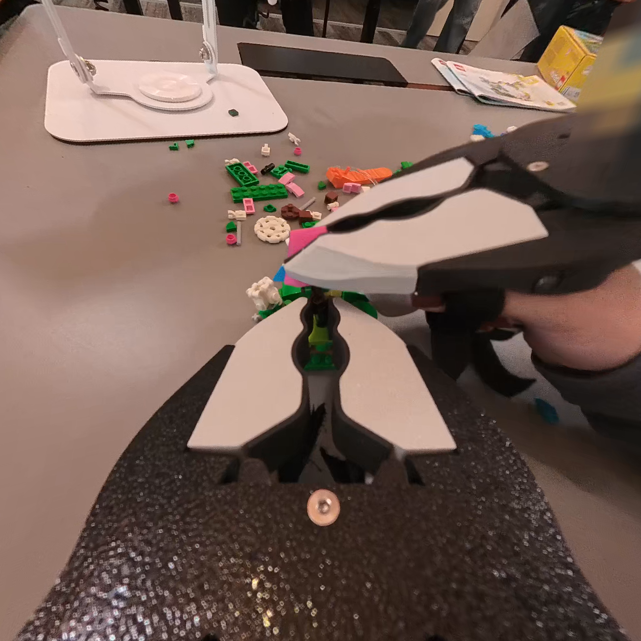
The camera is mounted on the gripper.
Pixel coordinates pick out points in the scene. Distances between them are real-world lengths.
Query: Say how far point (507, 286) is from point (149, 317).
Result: Roughly 7.3in
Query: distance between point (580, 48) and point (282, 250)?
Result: Roughly 26.5in
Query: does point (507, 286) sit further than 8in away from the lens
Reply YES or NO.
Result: NO
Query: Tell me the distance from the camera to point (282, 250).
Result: Roughly 8.3in
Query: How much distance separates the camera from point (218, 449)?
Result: Roughly 2.5in
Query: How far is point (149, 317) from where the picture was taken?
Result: Roughly 6.6in
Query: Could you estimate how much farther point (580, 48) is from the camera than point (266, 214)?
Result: Roughly 9.0in
